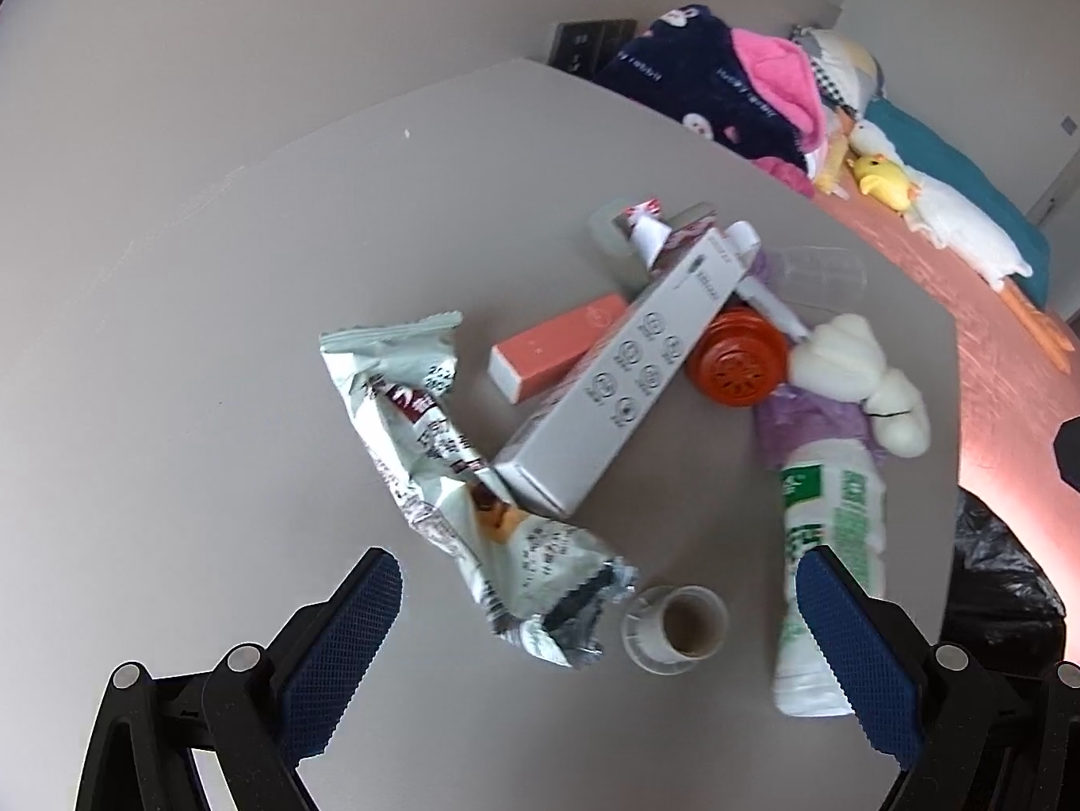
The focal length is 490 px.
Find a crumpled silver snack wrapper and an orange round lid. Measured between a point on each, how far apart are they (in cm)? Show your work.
Crumpled silver snack wrapper: at (442, 471), depth ≈ 15.4 cm
Orange round lid: at (739, 356), depth ≈ 19.3 cm
Offset across the image ≈ 11.7 cm
Depth offset = 19.3 - 15.4 = 3.9 cm
Straight-line distance = √(offset across the image² + depth offset²) = √(11.7² + 3.9²) = 12.3 cm
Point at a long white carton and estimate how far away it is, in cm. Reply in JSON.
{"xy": [632, 376], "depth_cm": 16.8}
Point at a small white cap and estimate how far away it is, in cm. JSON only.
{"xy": [675, 622], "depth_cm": 14.3}
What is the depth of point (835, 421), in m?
0.186
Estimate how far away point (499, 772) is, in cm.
12.3
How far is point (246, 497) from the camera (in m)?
0.141
